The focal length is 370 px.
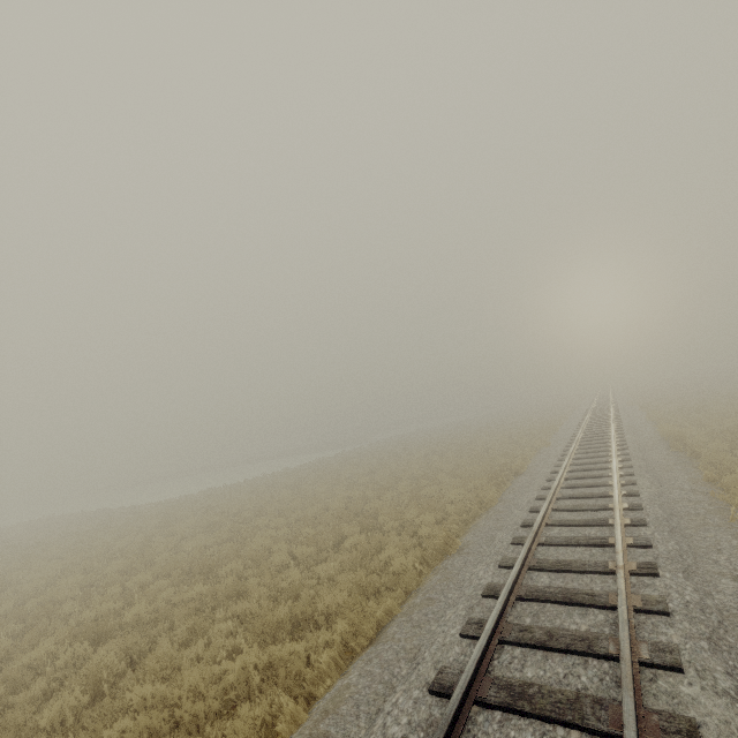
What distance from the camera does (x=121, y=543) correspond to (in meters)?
16.6

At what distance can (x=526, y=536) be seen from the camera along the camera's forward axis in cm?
809

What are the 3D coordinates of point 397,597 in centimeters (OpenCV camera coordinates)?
(58, 469, 755)

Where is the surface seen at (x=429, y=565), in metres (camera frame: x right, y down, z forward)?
(1.45, 4.72, 8.87)

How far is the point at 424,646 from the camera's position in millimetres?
5367

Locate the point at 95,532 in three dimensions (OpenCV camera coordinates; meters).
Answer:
(-15.66, 9.33, 21.09)

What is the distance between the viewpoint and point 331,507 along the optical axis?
15617 millimetres

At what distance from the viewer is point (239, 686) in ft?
18.9

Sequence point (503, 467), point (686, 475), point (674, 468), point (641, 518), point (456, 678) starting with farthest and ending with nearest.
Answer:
point (503, 467) → point (674, 468) → point (686, 475) → point (641, 518) → point (456, 678)

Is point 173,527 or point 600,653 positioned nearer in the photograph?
point 600,653

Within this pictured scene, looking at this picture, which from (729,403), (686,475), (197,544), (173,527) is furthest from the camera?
(729,403)

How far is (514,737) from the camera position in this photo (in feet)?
11.7

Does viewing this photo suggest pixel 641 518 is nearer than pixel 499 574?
No

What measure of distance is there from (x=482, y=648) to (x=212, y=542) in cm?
1295

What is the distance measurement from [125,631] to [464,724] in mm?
8102

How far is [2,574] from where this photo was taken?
15.1m

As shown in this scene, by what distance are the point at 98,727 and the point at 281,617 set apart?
116 inches

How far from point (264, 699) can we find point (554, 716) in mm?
3837

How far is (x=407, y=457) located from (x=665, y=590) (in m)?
21.4

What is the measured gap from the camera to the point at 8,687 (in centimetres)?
685

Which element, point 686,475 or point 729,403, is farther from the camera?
point 729,403

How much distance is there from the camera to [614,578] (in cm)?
593
